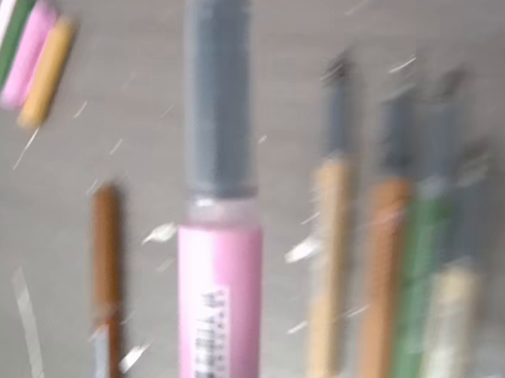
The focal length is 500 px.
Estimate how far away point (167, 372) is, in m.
0.239
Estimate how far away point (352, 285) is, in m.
0.199
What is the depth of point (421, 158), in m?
0.191
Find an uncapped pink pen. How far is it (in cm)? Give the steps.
Pixel: (219, 313)
Edges: (177, 253), (262, 253)
Span in pixels = 262 − 177 = 85 px
Real span ≈ 1.3 cm
Depth = focal length × real span ÷ span in pixels = 500 × 1.3 ÷ 85 = 7.6 cm
